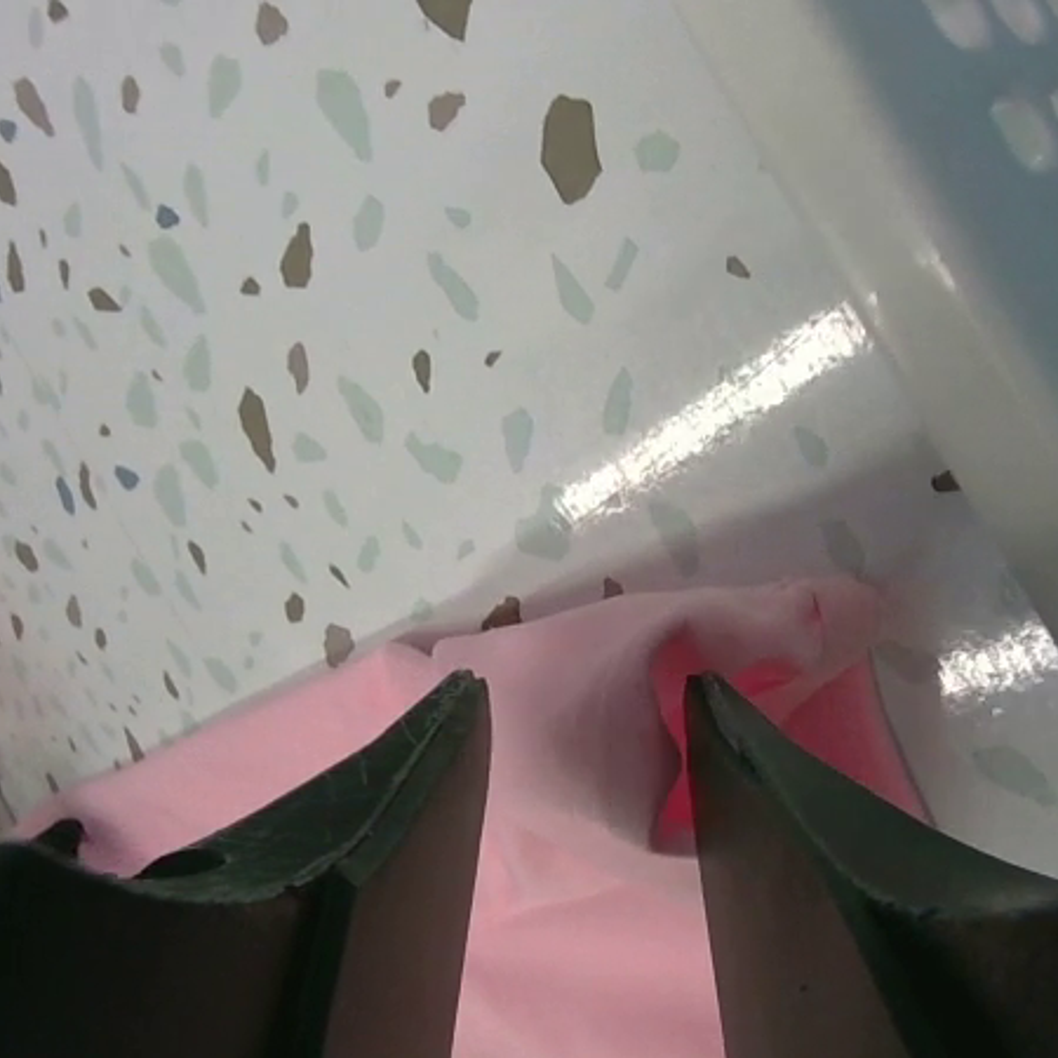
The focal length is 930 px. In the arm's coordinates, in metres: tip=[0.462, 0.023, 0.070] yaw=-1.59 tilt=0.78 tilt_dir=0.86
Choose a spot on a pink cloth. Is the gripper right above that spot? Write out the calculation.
Pink cloth: at (586, 1005)
Going straight down, the gripper lands at: (650, 646)
Gap right in the image: about -0.034 m
Gap up in the image: about -0.134 m
Image right, in the arm's axes = (cos(yaw), sin(yaw)) = (cos(-1.59), sin(-1.59)) = (-0.019, -1.000)
Image up, in the arm's axes = (-sin(yaw), cos(yaw)) = (1.000, -0.019)
Move = gap right * image right + gap up * image up = -0.034 * (-0.019, -1.000) + (-0.134) * (1.000, -0.019) = (-0.133, 0.037) m
Goal = tip + move = (0.462, 0.023) + (-0.133, 0.037) = (0.329, 0.060) m
Distance to move = sqrt((-0.133)^2 + 0.037^2) = 0.138 m
Lined up (within 0.02 m)? 0.138 >= 0.02, so no
